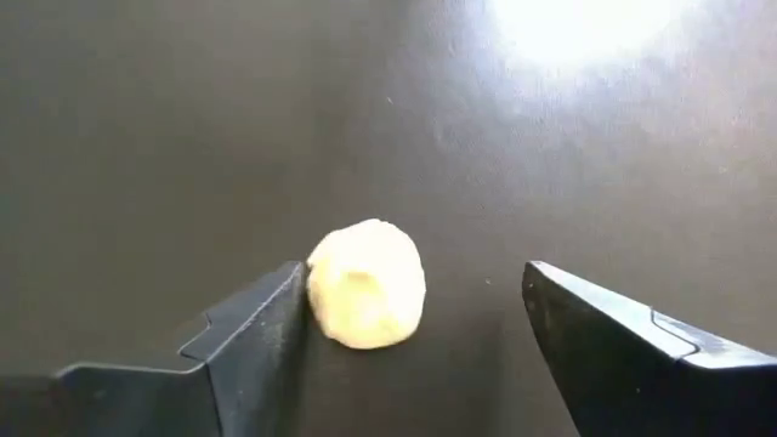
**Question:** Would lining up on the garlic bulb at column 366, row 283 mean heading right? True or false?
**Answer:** false

